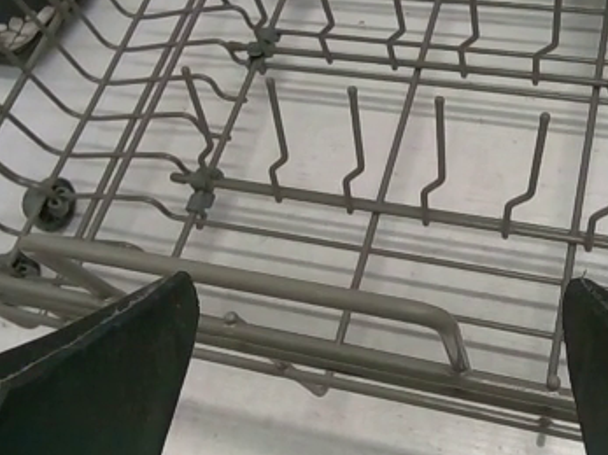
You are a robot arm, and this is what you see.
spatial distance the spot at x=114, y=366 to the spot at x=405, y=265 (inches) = 11.5
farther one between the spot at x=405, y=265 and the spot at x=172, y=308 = spot at x=405, y=265
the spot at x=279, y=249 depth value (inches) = 16.6
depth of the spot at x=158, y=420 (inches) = 5.3
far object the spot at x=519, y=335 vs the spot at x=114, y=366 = spot at x=519, y=335
